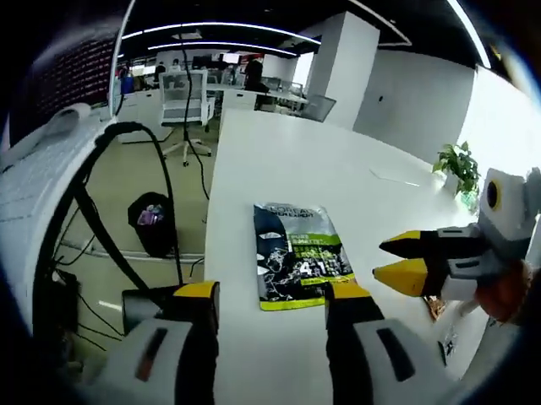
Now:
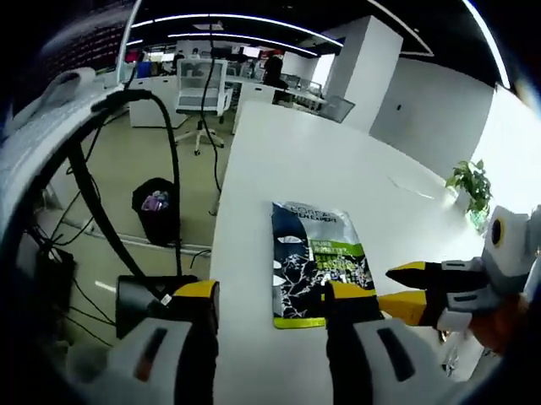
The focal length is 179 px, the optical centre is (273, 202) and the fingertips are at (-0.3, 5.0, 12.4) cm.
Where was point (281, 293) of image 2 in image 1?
[265, 280]
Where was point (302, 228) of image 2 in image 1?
[281, 225]
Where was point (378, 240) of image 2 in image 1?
[356, 229]
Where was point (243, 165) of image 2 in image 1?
[227, 174]
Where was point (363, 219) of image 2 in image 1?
[340, 212]
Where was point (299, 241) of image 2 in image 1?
[279, 236]
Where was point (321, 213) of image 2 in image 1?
[299, 210]
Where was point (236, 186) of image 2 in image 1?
[221, 194]
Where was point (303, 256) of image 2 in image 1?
[283, 249]
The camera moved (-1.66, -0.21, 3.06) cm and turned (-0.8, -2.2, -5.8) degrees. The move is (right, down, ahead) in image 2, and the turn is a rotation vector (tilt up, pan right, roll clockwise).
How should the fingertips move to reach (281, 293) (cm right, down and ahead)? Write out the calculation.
Same point in image 1: (265, 280)
Lens distortion: too large to triangulate
Depth by eye ≈ 14.3 cm
Right of the camera ≈ 0.7 cm
Down from the camera ≈ 8.1 cm
From the fingertips = (right, down, depth) − fingertips = (0.7, 8.1, 14.3) − (-0.3, 5.0, 12.4) = (1.0, 3.1, 1.9) cm
Between the fingers? no
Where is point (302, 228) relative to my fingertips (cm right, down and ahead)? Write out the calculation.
Same point in image 1: (281, 225)
Lens distortion: small
Without the rotation = (281, 225) rotated by (0.8, 2.2, 5.8) degrees = (286, 224)
Shift in x = 286 − 302 = -16 px
Pixels from centre = 286 − 273 = 13 px
Depth = (focal length × move right − pixels from centre × move ahead) ÷ shift = (179 × (-1.66) − 13 × 3.06) ÷ (-16) = (-297.14 − 39.78) ÷ (-16) = -336.92 ÷ (-16) = 21.1 cm
Right of the camera = (x − centre x) × depth ÷ focal length = (302 − 273) × 21.1 ÷ 179 = 3.4 cm
Down from the camera = (y − centre y) × depth ÷ focal length = (228 − 202) × 21.1 ÷ 179 = 3.1 cm
From the fingertips = (right, down, depth) − fingertips = (3.4, 3.1, 21.1) − (-0.3, 5.0, 12.4) = (3.7, -1.9, 8.7) cm
Between the fingers? no
